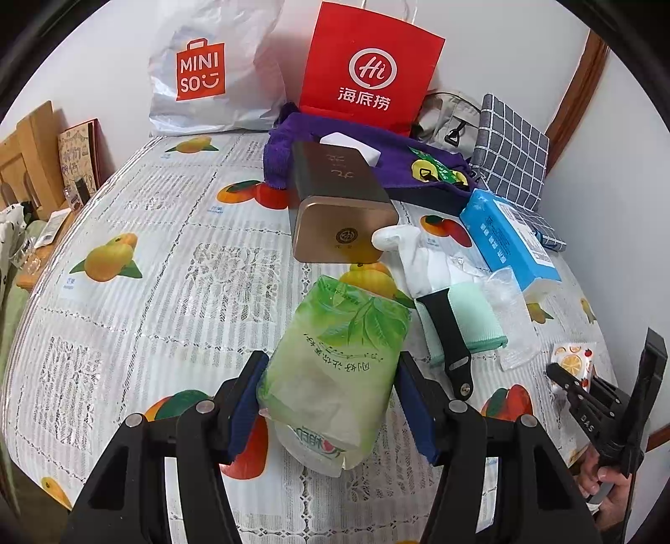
the green tissue pack est. width:
51mm
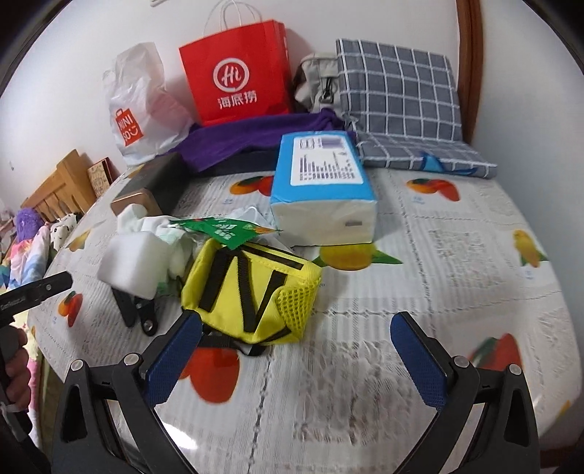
the blue tissue pack est. width:
86mm
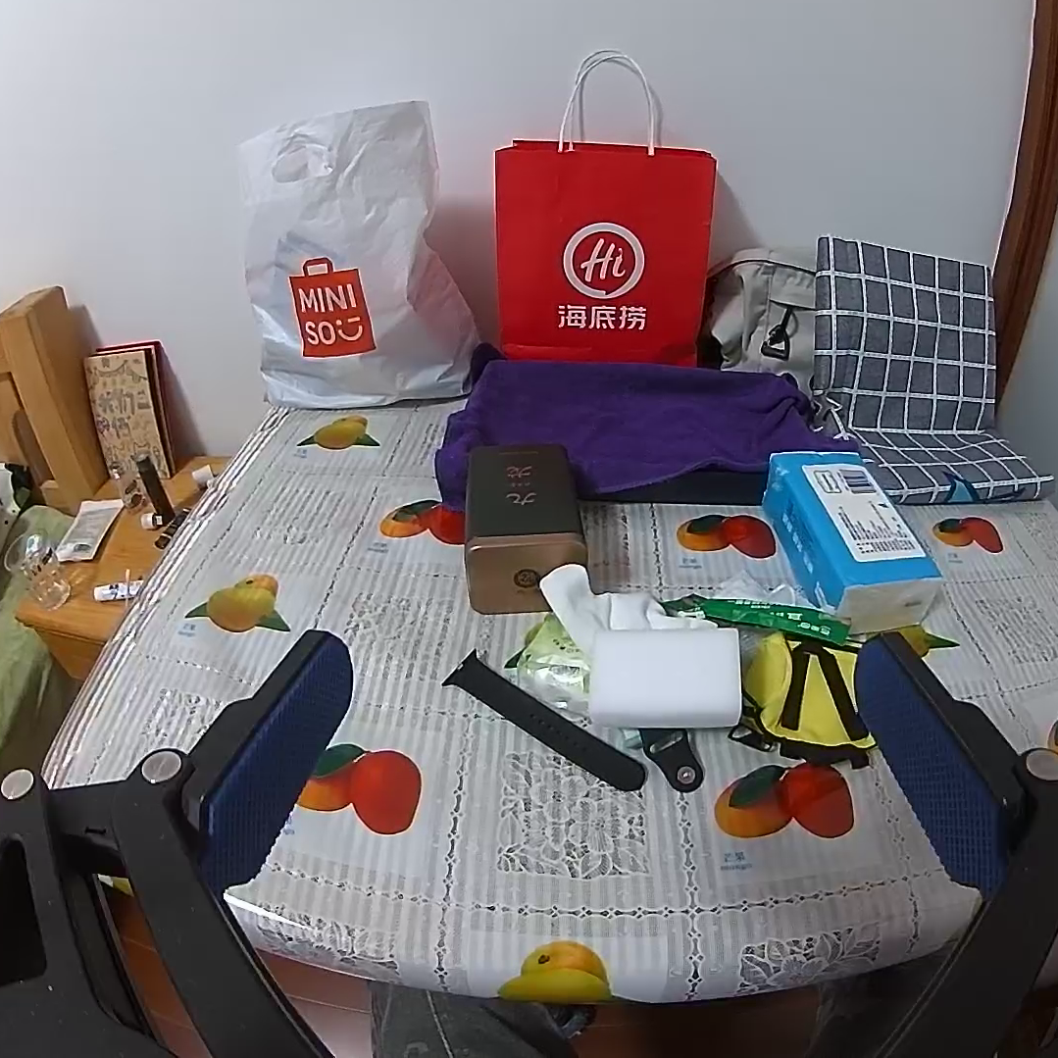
the brown tin est. width:
77mm
